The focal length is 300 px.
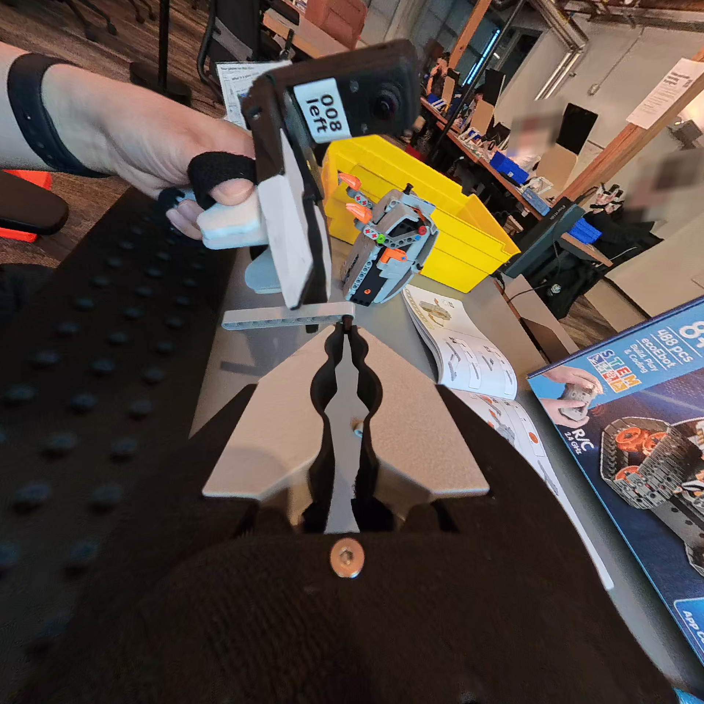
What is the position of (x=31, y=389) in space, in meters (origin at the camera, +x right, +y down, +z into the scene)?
(-0.152, 0.018, 0.140)

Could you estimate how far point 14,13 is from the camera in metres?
1.814

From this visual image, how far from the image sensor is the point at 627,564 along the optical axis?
0.282 meters

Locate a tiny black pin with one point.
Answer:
[347,322]

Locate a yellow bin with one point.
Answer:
(438, 213)

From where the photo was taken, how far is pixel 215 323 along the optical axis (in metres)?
0.224

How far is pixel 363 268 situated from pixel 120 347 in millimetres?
219

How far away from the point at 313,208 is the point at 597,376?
350 mm

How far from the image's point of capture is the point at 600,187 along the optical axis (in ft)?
9.475

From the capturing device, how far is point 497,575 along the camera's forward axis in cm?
4.8

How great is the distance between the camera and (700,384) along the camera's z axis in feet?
0.909

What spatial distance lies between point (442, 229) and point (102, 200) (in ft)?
4.900

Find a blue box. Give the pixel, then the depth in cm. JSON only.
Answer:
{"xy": [628, 419], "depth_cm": 29.9}

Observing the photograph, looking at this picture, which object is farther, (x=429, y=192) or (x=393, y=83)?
(x=429, y=192)

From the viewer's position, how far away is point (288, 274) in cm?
14.0

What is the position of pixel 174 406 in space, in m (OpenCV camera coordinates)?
(-0.100, 0.031, 0.166)

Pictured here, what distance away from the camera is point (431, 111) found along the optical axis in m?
3.557

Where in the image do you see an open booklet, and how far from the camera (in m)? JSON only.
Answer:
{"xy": [476, 365], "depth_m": 0.345}

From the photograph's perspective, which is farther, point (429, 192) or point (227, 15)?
point (227, 15)

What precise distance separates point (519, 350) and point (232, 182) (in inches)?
18.41

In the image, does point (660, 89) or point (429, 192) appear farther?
point (660, 89)
